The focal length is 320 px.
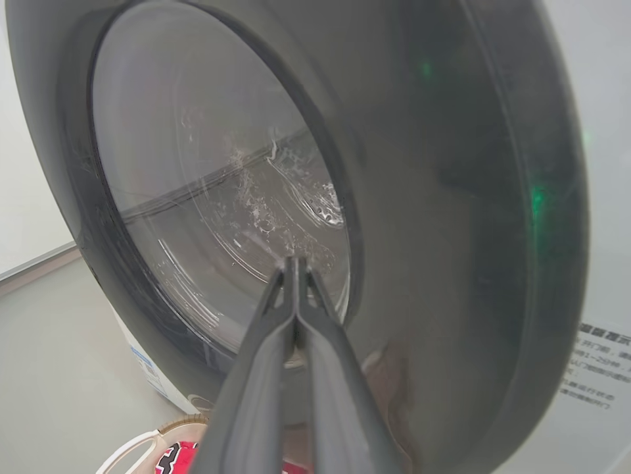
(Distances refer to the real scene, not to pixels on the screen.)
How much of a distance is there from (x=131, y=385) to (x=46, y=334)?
0.326 meters

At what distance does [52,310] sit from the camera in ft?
2.631

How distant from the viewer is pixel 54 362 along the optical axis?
636 millimetres

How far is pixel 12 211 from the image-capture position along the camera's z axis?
2.581ft

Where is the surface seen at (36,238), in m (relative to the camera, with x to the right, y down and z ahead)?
(-0.807, 0.001, 0.840)

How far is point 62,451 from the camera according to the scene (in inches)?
18.37

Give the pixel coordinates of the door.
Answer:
[440,198]

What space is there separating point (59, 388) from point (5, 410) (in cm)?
9.9

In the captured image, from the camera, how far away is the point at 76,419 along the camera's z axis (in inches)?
20.47

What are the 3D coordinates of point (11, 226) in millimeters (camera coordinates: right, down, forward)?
(-840, -33, 792)

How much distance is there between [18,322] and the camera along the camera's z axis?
749 millimetres

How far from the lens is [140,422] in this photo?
519mm

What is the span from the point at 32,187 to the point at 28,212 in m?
0.073

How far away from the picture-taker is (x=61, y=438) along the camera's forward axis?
0.486 meters
